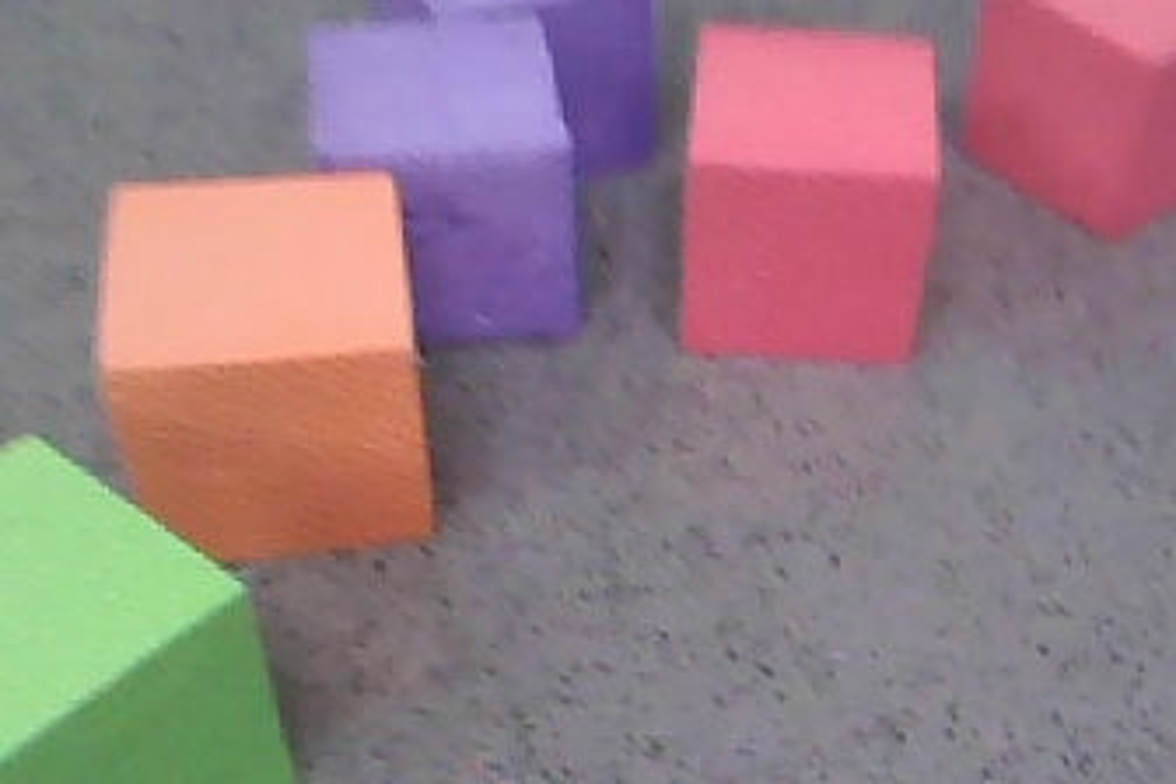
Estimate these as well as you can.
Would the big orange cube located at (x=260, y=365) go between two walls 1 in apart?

no

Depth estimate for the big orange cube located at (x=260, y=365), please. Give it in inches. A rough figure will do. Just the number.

13

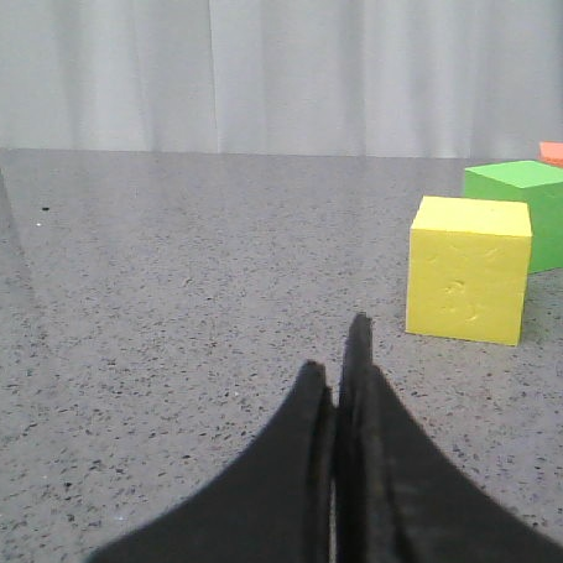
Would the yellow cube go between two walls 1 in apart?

no

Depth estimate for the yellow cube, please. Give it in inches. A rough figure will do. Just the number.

12

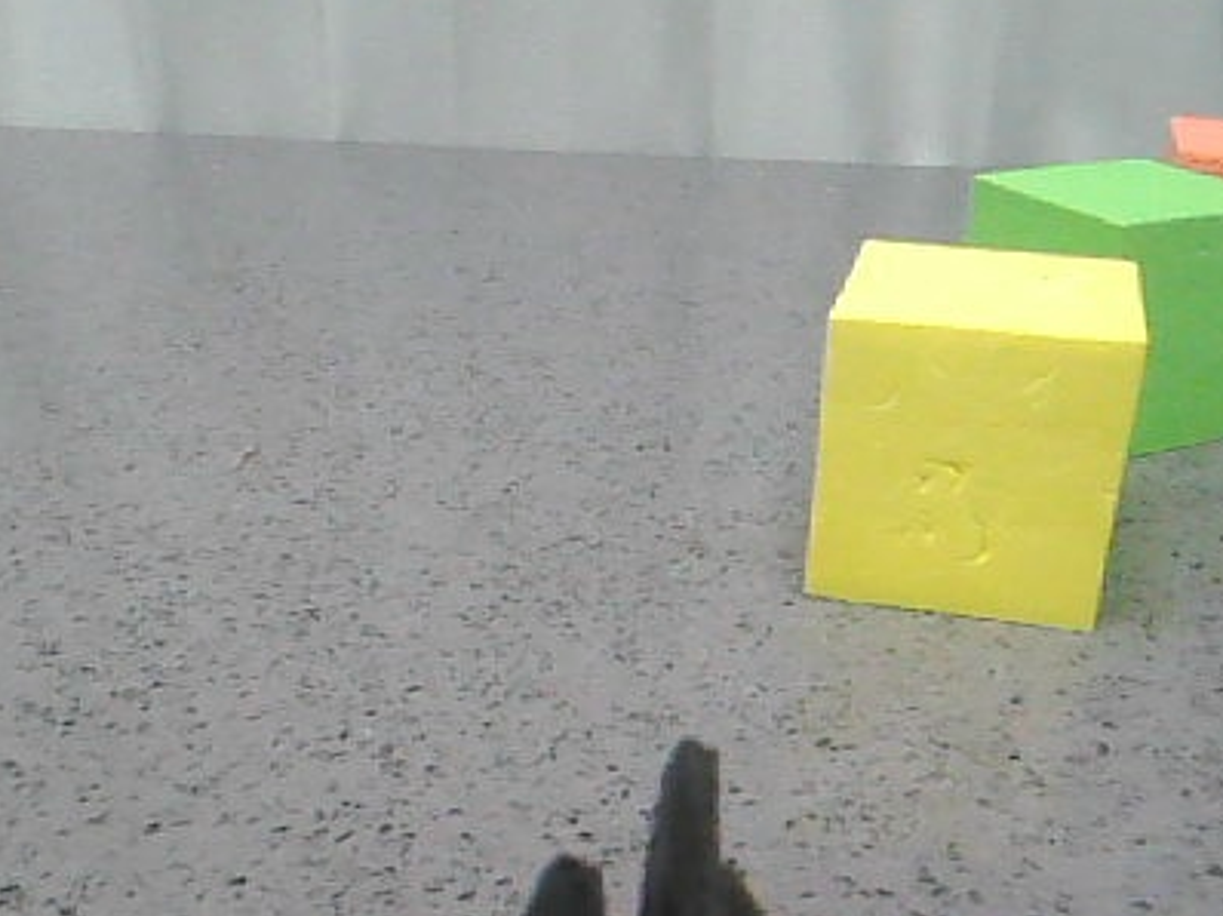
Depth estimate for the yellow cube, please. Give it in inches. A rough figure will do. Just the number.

11

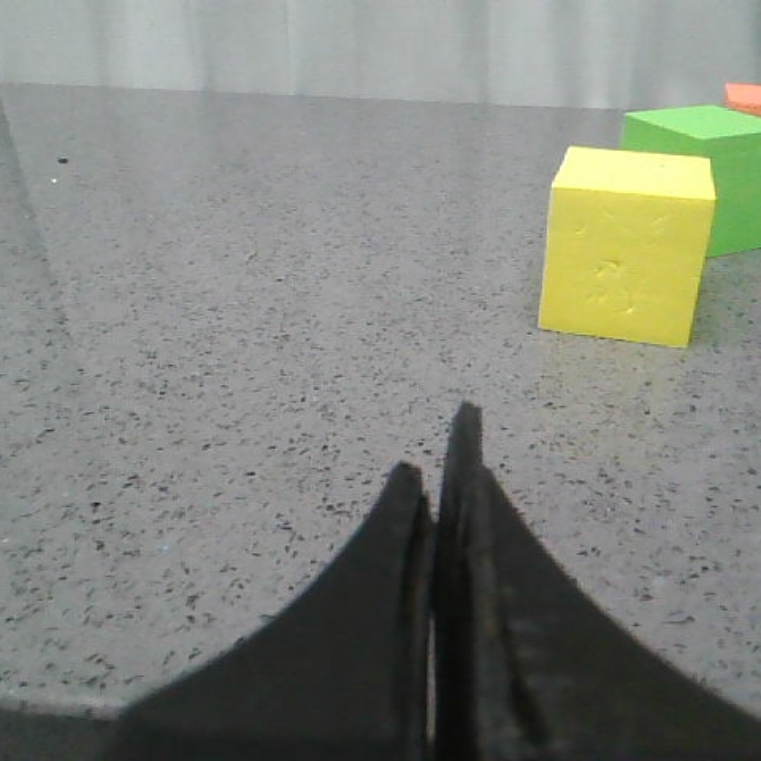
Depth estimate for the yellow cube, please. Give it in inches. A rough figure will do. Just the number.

11

